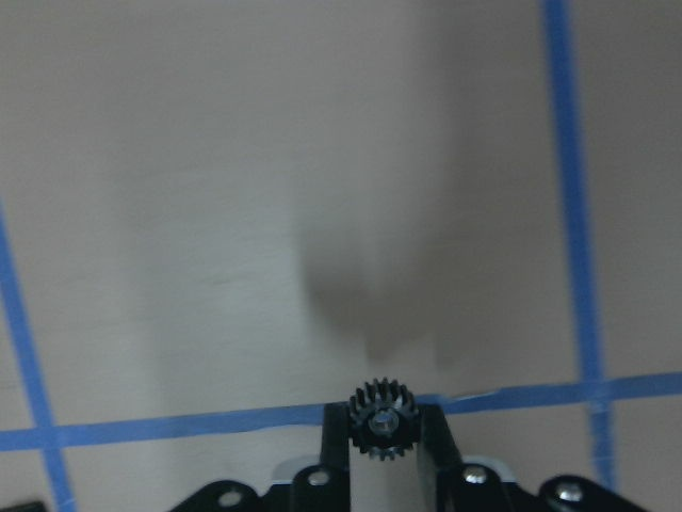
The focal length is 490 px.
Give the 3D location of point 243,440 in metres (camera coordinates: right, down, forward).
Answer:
(-0.044, 0.080, 0.218)

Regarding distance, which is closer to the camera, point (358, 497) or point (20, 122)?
point (358, 497)

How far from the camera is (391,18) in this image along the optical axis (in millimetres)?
191

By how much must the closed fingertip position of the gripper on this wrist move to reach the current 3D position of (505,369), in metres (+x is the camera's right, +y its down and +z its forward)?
(0.056, -0.011, 0.048)

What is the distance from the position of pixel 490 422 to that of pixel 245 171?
0.148 meters

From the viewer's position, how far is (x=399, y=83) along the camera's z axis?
0.195 meters

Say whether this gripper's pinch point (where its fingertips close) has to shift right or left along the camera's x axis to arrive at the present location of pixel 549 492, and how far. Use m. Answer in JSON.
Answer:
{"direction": "right", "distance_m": 0.031}

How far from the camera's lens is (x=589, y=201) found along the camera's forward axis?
0.197 metres

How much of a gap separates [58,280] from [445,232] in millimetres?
166

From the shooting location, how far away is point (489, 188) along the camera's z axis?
0.198 m

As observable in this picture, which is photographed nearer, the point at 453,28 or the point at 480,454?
the point at 453,28

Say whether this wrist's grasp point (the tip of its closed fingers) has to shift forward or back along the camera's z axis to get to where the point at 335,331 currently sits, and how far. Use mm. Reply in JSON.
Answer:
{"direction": "forward", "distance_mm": 49}

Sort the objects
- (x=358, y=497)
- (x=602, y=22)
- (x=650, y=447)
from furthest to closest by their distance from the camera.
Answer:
1. (x=650, y=447)
2. (x=602, y=22)
3. (x=358, y=497)

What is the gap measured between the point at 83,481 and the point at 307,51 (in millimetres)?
213

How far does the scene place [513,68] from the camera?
0.192m

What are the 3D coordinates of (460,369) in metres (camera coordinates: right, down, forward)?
(0.049, 0.047, 0.209)

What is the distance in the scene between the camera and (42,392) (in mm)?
219

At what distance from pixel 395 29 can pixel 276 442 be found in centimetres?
17.9

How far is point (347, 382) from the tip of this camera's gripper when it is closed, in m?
0.053

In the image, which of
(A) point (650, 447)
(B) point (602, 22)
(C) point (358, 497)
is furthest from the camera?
(A) point (650, 447)

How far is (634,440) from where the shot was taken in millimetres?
210

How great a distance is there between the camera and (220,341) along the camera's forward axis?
8.36 inches

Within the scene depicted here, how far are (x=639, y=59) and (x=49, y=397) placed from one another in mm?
283

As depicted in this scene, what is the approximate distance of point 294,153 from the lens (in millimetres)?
200

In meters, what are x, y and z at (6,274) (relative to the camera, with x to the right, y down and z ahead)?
(-0.145, 0.007, 0.213)

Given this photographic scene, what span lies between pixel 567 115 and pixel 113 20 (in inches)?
7.22

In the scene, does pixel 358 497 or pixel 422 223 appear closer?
pixel 358 497
